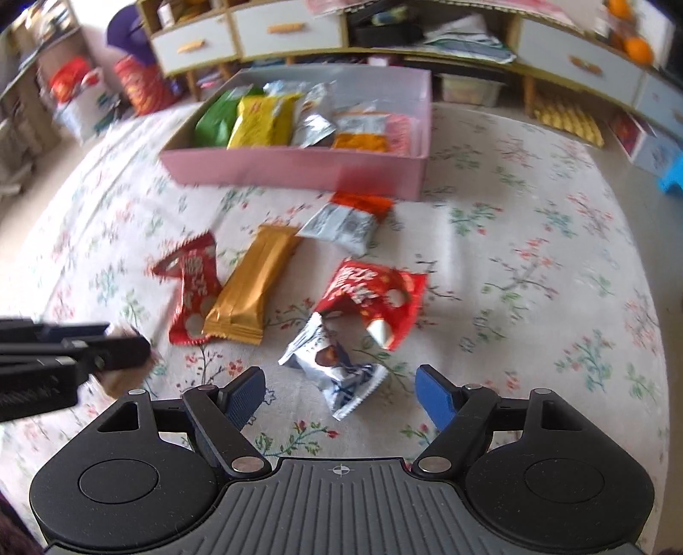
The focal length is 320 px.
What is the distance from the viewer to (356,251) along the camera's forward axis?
0.20 metres

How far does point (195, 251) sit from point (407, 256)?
0.14 m

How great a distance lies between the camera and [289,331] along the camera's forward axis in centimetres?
19.3

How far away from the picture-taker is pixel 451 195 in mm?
239

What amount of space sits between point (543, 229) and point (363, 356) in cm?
17.8

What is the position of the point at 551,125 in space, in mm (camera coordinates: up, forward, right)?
(560, 777, 690)

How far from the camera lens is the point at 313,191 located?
254 mm

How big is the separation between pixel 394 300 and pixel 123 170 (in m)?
0.38

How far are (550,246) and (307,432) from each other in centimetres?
21.8

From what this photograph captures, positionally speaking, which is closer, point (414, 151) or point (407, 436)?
point (407, 436)

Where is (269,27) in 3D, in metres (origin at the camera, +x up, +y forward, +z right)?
(0.835, 0.715, -0.229)

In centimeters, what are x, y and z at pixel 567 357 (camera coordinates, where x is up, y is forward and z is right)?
(-4.1, 16.5, 14.5)

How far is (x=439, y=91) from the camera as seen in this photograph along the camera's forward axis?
853mm

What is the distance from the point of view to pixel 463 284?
0.654ft

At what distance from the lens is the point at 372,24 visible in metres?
0.67

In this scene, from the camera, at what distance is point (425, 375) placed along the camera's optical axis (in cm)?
11.9

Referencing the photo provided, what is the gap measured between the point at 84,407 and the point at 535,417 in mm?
270

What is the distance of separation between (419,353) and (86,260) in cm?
31.9

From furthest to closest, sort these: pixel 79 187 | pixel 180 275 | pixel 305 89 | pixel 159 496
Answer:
pixel 79 187 → pixel 305 89 → pixel 180 275 → pixel 159 496

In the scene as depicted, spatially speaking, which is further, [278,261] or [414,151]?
[414,151]

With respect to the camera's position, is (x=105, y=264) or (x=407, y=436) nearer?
(x=407, y=436)

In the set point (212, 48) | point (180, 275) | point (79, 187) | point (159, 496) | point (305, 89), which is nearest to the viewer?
point (159, 496)

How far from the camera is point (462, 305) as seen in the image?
19.2cm
